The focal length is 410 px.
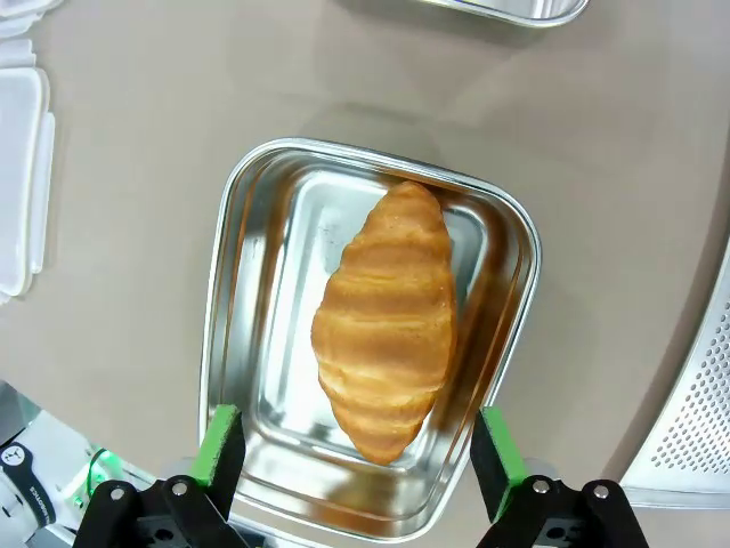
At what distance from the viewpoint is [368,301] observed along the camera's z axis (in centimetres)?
17.7

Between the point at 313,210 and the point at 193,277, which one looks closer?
the point at 313,210

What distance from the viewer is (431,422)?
22.1 cm

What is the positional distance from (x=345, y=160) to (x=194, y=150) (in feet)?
0.38

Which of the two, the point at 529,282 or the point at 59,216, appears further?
the point at 59,216

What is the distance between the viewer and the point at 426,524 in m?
0.18

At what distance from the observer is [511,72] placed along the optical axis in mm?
175

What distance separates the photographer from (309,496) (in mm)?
210

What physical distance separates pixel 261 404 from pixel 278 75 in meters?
0.19

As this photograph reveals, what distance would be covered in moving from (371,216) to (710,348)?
0.22m

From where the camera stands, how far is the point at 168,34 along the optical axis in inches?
7.66

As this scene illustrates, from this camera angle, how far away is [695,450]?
210 millimetres

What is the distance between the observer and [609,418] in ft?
0.71

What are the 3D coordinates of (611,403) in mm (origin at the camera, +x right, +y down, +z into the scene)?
(149, 73, 213)

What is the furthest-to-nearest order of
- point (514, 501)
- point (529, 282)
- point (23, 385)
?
1. point (23, 385)
2. point (529, 282)
3. point (514, 501)

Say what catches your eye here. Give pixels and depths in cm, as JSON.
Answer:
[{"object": "croissant", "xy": [384, 319], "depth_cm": 17.5}, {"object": "steel container", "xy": [228, 343], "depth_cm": 19.2}]

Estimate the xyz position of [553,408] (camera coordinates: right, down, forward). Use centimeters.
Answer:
(11.0, 7.4, 21.9)

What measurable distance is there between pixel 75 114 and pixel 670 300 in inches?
15.49
